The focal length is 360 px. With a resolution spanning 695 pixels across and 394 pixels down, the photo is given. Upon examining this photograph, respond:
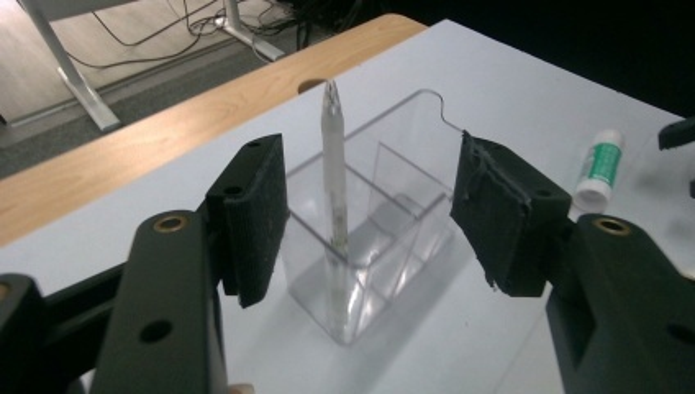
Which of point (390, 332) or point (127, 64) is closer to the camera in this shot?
point (390, 332)

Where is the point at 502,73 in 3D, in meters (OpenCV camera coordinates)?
(0.194, -0.152, 0.437)

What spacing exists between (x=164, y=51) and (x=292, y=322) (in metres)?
1.752

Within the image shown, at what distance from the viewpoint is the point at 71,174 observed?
0.318 meters

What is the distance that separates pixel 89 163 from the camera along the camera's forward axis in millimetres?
328

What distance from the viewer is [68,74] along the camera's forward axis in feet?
4.295

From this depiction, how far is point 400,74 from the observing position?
422mm

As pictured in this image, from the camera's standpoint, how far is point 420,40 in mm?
479

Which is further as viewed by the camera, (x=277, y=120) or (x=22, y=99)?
(x=22, y=99)

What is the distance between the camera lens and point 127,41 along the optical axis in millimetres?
1638

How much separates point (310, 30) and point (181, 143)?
1.670 meters

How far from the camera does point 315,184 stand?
184mm

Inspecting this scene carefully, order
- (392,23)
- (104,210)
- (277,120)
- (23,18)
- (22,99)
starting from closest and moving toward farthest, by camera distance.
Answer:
(104,210) → (277,120) → (392,23) → (22,99) → (23,18)

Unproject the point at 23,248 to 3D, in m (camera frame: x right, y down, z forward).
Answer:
(-0.227, 0.037, 0.248)

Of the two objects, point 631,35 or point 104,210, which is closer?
point 104,210

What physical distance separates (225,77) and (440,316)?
4.925ft

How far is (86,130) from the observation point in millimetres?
1235

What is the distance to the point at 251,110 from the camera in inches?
15.49

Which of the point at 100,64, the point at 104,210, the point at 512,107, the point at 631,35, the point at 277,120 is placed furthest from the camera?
the point at 100,64

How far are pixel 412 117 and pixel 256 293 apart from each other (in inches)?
6.80

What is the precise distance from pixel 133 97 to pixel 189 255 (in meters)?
1.576

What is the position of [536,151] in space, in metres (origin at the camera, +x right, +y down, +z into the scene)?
(0.187, -0.043, 0.346)

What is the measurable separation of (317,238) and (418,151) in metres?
0.128
